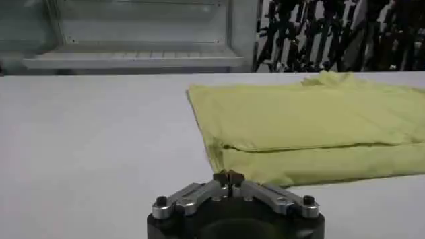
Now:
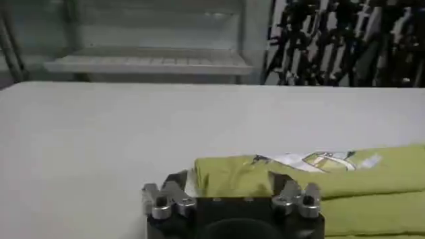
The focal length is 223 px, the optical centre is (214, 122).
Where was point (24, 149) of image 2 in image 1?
[0, 145]
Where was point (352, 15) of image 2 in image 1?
[339, 4]
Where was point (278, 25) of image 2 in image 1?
[266, 15]
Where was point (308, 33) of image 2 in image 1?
[297, 22]
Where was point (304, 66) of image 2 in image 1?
[293, 56]
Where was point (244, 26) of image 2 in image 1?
[232, 17]
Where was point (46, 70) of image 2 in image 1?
[26, 67]
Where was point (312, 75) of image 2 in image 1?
[302, 65]
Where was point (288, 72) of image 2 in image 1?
[278, 62]
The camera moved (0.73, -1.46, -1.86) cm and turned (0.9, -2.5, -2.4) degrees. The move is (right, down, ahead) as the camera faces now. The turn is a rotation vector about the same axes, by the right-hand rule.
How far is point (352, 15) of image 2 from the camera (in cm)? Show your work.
In image 1: (339, 4)
Lens distortion: small
Without the rotation = (339, 4) rotated by (-0.9, 2.5, 2.4) degrees = (356, 11)
Disparity in x = 356 - 352 = 4 px, too small to triangulate
Depth by eye ≈ 112.1 cm
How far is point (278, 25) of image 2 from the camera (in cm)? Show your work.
In image 1: (266, 15)
Lens distortion: small
Without the rotation = (266, 15) rotated by (-0.9, 2.5, 2.4) degrees = (280, 21)
Disparity in y = 21 - 25 = -4 px, too small to triangulate
Depth by eye ≈ 125.0 cm
